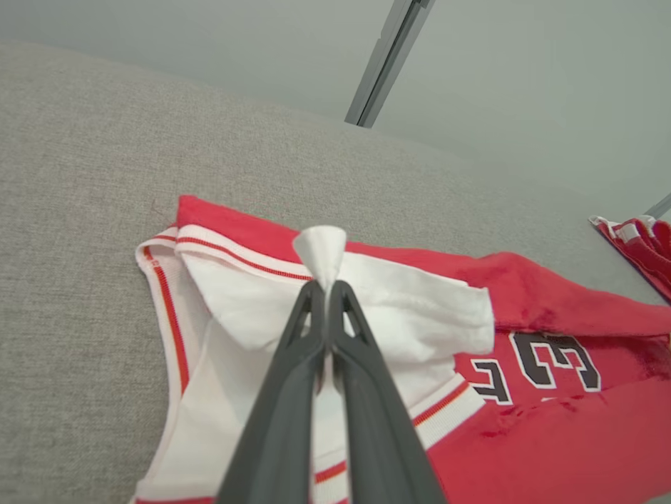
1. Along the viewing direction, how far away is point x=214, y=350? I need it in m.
0.145 metres
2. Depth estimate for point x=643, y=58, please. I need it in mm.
657 millimetres
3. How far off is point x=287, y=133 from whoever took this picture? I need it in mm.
317 millimetres
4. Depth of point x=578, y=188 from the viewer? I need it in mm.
918 millimetres
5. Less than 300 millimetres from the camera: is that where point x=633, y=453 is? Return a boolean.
True
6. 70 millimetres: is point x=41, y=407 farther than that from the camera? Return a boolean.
True
